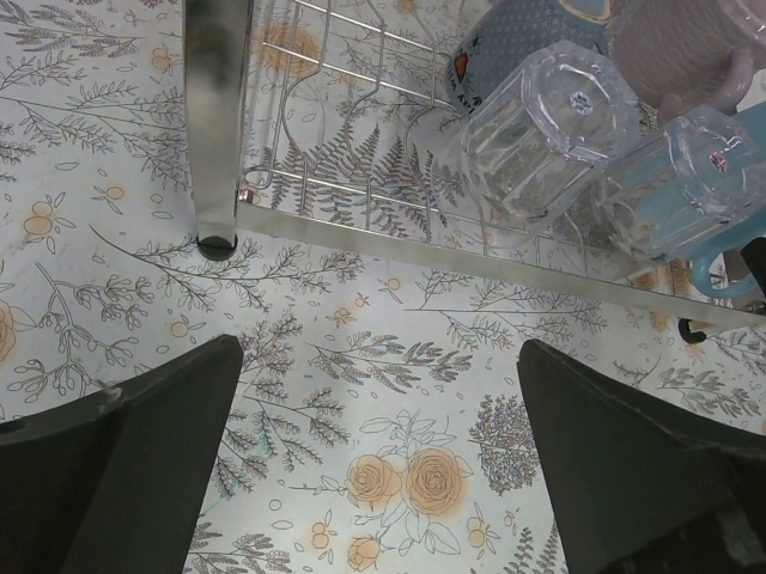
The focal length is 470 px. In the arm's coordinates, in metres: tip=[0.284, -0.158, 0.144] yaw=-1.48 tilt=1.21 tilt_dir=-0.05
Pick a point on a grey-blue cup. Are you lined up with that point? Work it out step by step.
Grey-blue cup: at (517, 29)
Going straight down, the gripper lands at: (296, 391)
Gap right in the image ~ 0.089 m
Gap up in the image ~ 0.188 m
Image right, in the arm's axes = (cos(yaw), sin(yaw)) = (cos(-1.48), sin(-1.48)) = (0.091, -0.996)
Image up, in the arm's axes = (-sin(yaw), cos(yaw)) = (0.996, 0.091)
Move = gap right * image right + gap up * image up = 0.089 * (0.091, -0.996) + 0.188 * (0.996, 0.091) = (0.195, -0.072) m
Target = tip + move = (0.284, -0.158) + (0.195, -0.072) = (0.479, -0.230) m
Distance to move = sqrt(0.195**2 + (-0.072)**2) = 0.208 m
Lined up (within 0.02 m)? 0.208 >= 0.02, so no
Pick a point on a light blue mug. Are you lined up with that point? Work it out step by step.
Light blue mug: at (735, 238)
Going straight down, the gripper lands at: (296, 391)
Gap right in the image ~ 0.261 m
Gap up in the image ~ 0.097 m
Image right, in the arm's axes = (cos(yaw), sin(yaw)) = (cos(-1.48), sin(-1.48)) = (0.091, -0.996)
Image up, in the arm's axes = (-sin(yaw), cos(yaw)) = (0.996, 0.091)
Move = gap right * image right + gap up * image up = 0.261 * (0.091, -0.996) + 0.097 * (0.996, 0.091) = (0.120, -0.251) m
Target = tip + move = (0.284, -0.158) + (0.120, -0.251) = (0.404, -0.409) m
Distance to move = sqrt(0.120**2 + (-0.251)**2) = 0.278 m
Lined up (within 0.02 m)? 0.278 >= 0.02, so no
